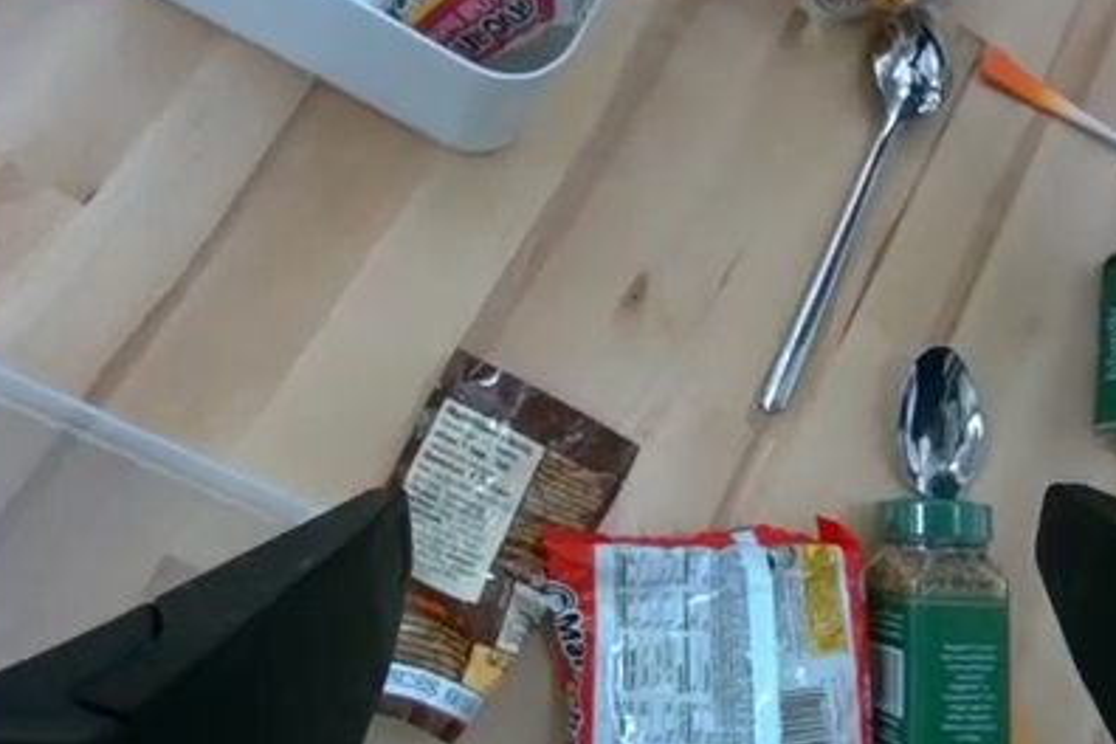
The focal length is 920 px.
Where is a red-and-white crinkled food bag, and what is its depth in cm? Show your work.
Location: (708, 697)
Edge pixels: (577, 701), (867, 689)
Apparent size = sqrt((867 - 577)^2 + (701 - 689)^2) = 290 px
Physical size: about 10.2 cm
Depth = focal length * physical size / apparent size = 920 * 10.2 / 290 = 32.4 cm
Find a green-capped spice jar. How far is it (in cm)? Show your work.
Location: (945, 652)
Edge pixels: (873, 656), (1008, 652)
Apparent size = sqrt((1008 - 873)^2 + (656 - 652)^2) = 135 px
Physical size: about 4.8 cm
Depth = focal length * physical size / apparent size = 920 * 4.8 / 135 = 32.7 cm
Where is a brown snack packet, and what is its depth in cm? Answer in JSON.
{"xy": [474, 525], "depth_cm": 31.5}
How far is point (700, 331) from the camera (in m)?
0.362
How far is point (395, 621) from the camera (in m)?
0.102
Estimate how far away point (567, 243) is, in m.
0.354
